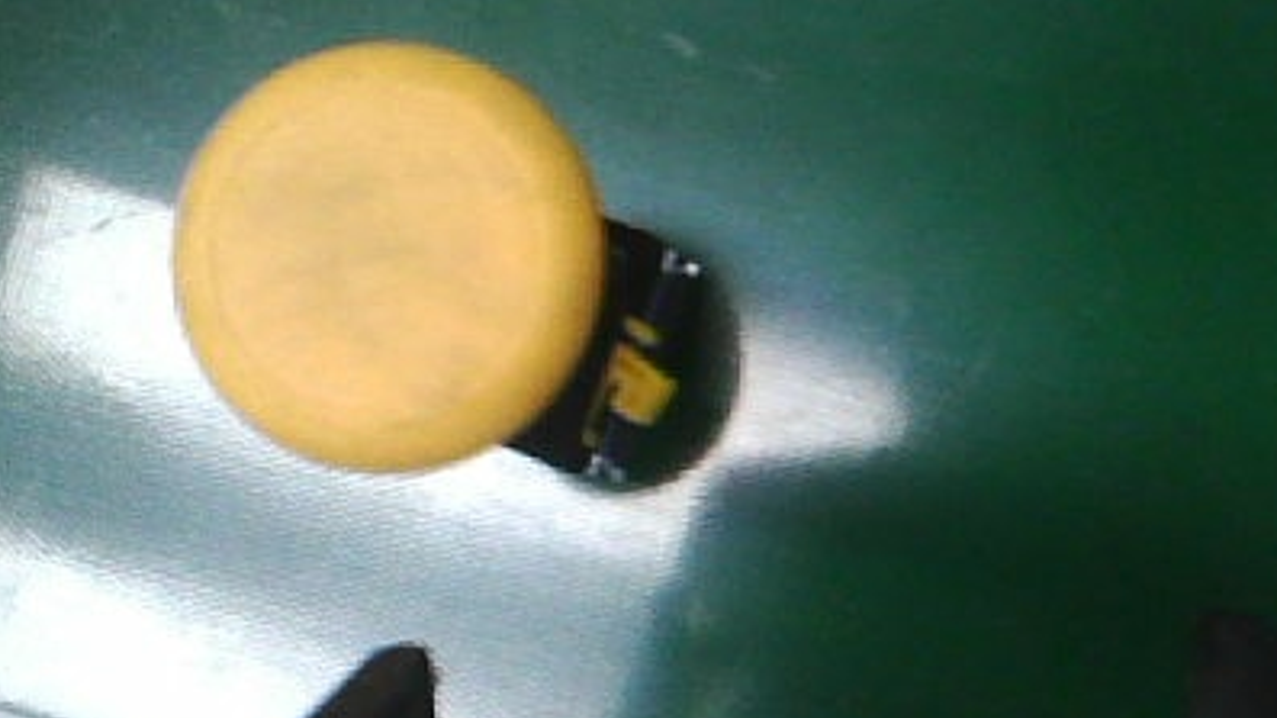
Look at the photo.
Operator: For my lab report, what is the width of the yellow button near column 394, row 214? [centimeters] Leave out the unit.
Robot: 3.5
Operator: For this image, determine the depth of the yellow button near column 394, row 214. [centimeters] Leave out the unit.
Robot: 12.9
